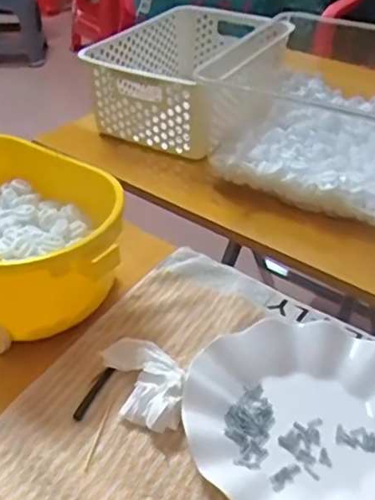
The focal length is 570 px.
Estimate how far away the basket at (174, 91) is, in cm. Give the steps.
Endpoints: (79, 57), (284, 57)
True span ≈ 30.0 cm
Apparent span = 284 − 79 = 205 px
Depth = focal length × true span ÷ apparent span = 570 × 30.0 ÷ 205 = 83.4 cm
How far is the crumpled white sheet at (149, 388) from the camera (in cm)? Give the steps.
Endpoints: (148, 340), (149, 430)
True span ≈ 6.9 cm
Apparent span = √((149 − 148)² + (430 − 340)²) = 90 px
Depth = focal length × true span ÷ apparent span = 570 × 6.9 ÷ 90 = 43.7 cm
